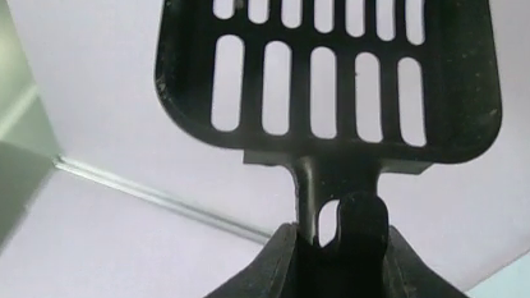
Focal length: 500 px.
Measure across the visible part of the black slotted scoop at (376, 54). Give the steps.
True span ≈ 10.4 cm
Edges: (159, 54), (494, 54)
Span in the image = 494 - 159 = 335 px
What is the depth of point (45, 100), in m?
0.91
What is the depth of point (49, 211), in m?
1.03
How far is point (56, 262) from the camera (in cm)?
98.8
